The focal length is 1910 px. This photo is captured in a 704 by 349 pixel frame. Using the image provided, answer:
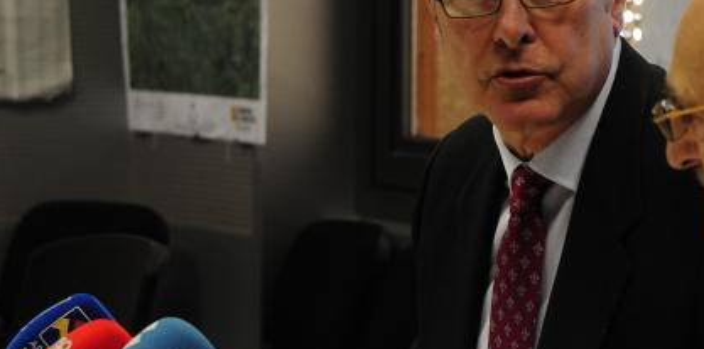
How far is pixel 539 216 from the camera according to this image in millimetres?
2597

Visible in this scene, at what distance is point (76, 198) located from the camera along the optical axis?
278 inches

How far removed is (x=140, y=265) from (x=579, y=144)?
3.17 metres

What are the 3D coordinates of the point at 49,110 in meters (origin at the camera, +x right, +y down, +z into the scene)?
(-1.08, -0.23, 6.98)

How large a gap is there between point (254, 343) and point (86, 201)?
84 centimetres

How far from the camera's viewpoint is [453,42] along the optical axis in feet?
8.55

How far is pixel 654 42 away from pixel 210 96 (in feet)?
7.98

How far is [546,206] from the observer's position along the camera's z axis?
2608 mm

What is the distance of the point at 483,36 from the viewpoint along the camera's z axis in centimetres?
255

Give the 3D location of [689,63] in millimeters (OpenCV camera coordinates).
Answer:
(339, -112, 1906)

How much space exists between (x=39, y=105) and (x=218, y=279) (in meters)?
1.01

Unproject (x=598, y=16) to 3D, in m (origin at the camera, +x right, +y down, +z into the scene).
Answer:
(0.33, -0.21, 2.54)

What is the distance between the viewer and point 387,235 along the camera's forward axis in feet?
18.9

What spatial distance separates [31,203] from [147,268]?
1.58 m

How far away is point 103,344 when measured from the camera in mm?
2128

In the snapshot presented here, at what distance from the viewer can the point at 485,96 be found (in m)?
2.56

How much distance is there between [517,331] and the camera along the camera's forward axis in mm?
2555

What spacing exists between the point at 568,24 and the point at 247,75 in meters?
3.83
